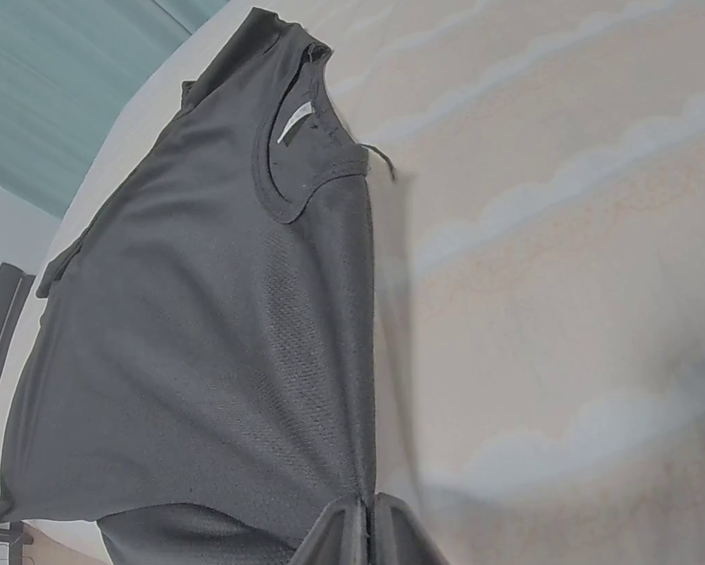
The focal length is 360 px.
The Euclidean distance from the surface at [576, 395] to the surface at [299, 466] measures 8.9 cm.
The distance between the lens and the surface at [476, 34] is 17.0 cm.
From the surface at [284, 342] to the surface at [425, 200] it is 7.7 cm.
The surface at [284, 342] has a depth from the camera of 13.5 cm.
